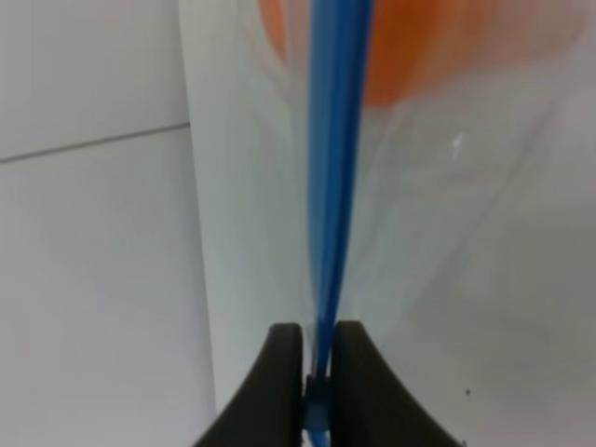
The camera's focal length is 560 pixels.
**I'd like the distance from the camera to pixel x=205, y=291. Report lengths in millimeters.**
545 millimeters

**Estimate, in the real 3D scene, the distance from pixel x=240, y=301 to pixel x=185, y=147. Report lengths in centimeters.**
14.2 centimeters

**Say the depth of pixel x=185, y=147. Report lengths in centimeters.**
47.3 centimeters

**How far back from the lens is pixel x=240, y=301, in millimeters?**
503 millimeters

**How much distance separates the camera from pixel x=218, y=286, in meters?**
0.535 meters

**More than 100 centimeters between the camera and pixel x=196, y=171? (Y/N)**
N

